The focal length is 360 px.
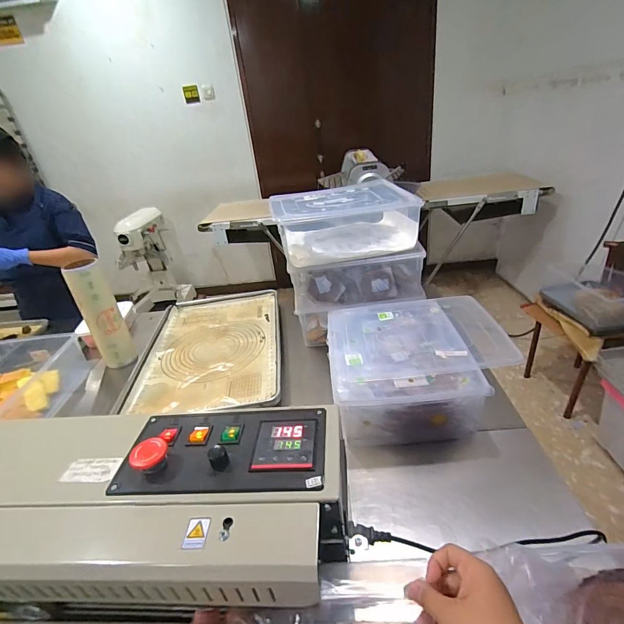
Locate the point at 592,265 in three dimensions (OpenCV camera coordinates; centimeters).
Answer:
(130.4, -21.5, 168.7)

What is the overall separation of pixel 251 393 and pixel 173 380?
233 millimetres

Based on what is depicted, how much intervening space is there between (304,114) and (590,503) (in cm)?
254.9

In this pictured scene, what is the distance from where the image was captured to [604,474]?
1396mm

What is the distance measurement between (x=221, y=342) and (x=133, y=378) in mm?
257

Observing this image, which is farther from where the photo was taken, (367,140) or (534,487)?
(367,140)

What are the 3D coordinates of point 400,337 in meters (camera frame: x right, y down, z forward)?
(0.198, 0.058, 0.809)

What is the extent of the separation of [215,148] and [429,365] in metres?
2.44

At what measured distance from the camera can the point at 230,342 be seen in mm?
1098

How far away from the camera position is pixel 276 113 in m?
2.47

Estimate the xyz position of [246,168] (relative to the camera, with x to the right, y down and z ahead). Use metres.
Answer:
(-0.476, -1.046, 2.650)

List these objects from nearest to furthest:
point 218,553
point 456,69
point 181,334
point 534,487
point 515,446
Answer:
point 218,553
point 534,487
point 515,446
point 181,334
point 456,69

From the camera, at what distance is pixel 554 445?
1.52 meters

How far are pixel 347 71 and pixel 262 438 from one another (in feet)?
8.19

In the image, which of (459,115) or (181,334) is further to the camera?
(459,115)

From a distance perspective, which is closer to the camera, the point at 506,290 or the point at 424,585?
the point at 424,585

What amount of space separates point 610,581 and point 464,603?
0.26 metres

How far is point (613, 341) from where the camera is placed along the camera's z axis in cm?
153.3

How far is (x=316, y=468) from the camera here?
381 millimetres

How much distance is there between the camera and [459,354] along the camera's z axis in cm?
71.7

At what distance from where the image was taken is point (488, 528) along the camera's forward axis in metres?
0.56

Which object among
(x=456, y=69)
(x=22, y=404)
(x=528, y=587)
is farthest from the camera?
(x=456, y=69)

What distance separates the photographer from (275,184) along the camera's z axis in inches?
105.01
